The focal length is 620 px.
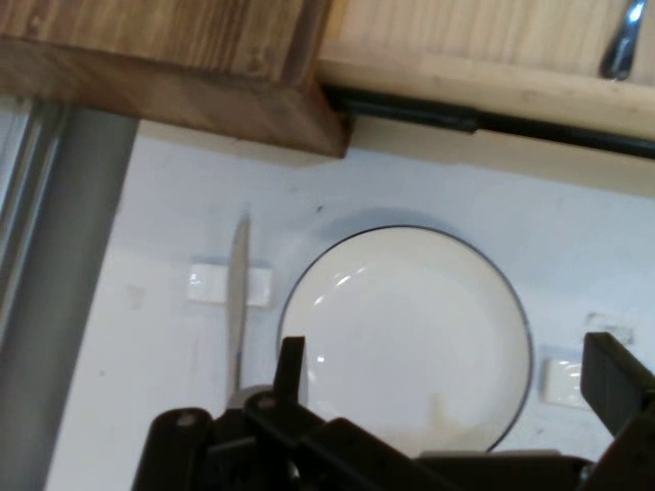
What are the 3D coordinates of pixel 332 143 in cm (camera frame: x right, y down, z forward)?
(0.3, -8.1, 49.2)

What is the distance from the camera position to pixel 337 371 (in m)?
0.475

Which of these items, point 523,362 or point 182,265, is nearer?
point 523,362

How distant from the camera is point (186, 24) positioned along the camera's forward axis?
0.417 metres

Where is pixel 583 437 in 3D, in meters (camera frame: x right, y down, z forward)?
(0.178, 0.134, 0.435)

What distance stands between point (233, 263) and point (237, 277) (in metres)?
0.023

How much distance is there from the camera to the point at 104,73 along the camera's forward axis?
46.9 cm

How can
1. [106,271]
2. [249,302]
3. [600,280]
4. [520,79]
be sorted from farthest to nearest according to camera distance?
1. [106,271]
2. [249,302]
3. [600,280]
4. [520,79]

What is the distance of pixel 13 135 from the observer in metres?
0.615

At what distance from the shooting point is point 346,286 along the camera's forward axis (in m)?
0.481

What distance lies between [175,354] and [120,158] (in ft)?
0.764

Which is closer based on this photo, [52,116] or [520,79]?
[520,79]

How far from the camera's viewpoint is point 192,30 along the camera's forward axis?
415 mm

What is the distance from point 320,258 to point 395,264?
5.8 centimetres

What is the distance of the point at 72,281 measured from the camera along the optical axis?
66.4 centimetres

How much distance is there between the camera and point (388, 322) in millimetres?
477

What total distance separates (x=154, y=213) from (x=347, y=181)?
17.7cm

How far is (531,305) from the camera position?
0.460 m

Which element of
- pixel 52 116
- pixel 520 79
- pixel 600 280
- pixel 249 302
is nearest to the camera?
pixel 520 79

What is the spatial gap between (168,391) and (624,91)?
0.400m

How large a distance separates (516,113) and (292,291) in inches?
8.64

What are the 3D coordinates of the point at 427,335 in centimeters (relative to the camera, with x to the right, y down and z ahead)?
(7.5, 6.8, 47.0)

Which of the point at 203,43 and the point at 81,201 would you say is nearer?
the point at 203,43
